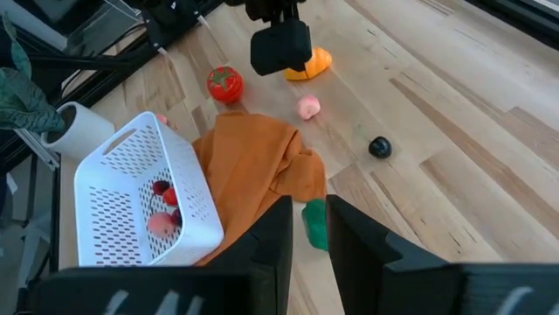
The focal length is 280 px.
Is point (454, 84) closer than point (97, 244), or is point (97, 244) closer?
point (454, 84)

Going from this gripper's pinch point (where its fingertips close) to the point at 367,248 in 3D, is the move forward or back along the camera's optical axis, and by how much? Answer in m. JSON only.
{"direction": "back", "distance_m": 0.044}

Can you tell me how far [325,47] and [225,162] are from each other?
226 millimetres

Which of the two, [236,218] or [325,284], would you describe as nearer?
[325,284]

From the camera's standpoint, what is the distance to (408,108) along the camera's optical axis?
33.5 centimetres

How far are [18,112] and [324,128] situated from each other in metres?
0.465

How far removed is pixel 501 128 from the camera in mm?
286

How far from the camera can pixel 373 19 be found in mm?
411

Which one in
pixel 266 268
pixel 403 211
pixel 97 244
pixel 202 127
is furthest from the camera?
pixel 202 127

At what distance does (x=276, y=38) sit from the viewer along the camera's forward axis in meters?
0.274

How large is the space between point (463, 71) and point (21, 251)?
2.427 m

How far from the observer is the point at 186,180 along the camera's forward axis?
0.337 meters

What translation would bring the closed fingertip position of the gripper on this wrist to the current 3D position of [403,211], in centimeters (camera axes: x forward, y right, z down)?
(18.2, 11.1, 3.7)

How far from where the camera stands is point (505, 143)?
28.0cm

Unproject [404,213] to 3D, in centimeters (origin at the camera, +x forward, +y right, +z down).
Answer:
(29.0, 12.3, 5.7)

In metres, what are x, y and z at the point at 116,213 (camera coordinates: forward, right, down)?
(0.399, -0.240, 0.080)

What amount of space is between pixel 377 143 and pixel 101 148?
36.0cm

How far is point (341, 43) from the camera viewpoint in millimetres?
416

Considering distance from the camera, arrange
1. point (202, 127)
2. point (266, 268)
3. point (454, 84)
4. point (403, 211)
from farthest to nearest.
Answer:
1. point (202, 127)
2. point (454, 84)
3. point (403, 211)
4. point (266, 268)

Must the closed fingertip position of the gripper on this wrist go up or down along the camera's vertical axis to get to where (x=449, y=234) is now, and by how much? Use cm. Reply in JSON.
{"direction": "down", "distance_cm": 5.5}

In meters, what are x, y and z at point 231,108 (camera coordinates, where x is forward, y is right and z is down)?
(0.453, -0.087, -0.079)

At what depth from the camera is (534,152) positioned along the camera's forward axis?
26.6 cm

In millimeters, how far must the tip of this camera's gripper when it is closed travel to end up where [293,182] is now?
237

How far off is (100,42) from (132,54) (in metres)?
2.749

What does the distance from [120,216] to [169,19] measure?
0.407m

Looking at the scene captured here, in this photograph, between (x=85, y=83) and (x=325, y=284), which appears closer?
(x=325, y=284)

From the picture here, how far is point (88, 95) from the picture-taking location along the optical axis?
0.627 m
